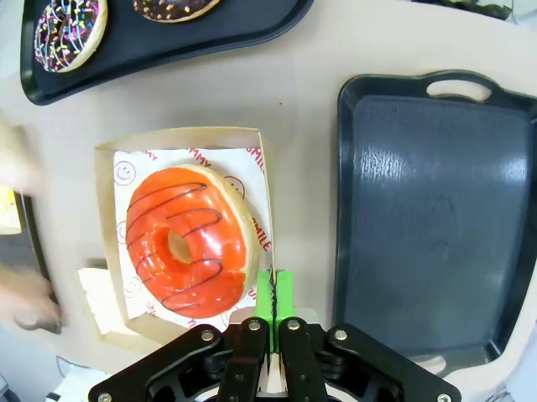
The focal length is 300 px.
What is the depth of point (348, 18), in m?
0.285
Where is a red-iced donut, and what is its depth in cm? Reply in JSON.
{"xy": [178, 201], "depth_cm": 16.1}
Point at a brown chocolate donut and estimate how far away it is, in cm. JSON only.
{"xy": [157, 14], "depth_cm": 26.1}
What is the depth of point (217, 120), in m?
0.335
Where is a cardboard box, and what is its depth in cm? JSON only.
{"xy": [152, 327], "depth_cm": 21.1}
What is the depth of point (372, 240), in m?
0.342
